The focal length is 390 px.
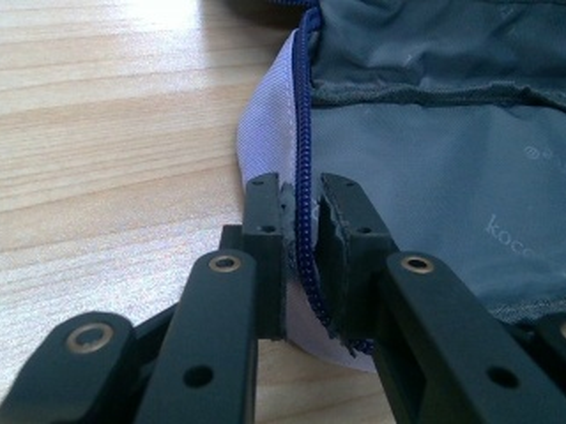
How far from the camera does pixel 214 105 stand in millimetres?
143

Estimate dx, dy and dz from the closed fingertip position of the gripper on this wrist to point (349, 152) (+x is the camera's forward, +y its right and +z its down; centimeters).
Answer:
(2.7, 2.1, -1.6)

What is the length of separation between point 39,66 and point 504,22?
185 mm

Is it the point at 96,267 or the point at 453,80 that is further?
the point at 453,80

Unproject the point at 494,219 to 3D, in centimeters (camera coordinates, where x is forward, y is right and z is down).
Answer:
(13.8, 7.6, 0.3)

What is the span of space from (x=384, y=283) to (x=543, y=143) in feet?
0.462

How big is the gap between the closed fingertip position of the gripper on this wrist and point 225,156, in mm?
39

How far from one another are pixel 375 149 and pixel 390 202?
2.3 centimetres

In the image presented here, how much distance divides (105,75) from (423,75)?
0.127 m

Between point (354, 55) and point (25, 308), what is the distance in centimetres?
13.6

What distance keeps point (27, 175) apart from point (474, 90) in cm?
17.5

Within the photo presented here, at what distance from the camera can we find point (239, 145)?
0.133 m

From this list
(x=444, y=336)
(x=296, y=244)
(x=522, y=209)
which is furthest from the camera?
(x=522, y=209)

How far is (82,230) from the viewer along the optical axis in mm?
113

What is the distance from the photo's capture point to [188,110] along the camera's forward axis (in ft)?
0.459

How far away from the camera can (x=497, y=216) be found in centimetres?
14.0

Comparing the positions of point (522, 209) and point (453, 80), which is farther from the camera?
point (453, 80)

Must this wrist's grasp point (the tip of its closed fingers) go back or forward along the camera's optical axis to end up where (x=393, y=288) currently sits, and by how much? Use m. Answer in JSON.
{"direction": "back", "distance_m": 0.038}

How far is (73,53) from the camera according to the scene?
13.9 cm

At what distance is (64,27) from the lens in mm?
143

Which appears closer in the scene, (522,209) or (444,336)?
(444,336)

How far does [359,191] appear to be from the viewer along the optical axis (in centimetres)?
9.6

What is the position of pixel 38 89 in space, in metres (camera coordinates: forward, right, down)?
(0.130, -0.084, -0.042)

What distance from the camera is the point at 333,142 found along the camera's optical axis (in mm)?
136

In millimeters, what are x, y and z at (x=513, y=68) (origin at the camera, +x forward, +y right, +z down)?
(174, 104, -65)

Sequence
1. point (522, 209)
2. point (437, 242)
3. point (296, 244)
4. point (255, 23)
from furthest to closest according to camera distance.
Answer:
1. point (255, 23)
2. point (522, 209)
3. point (437, 242)
4. point (296, 244)

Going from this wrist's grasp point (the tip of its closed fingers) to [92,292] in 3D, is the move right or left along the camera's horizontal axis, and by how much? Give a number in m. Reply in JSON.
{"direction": "left", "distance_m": 0.056}
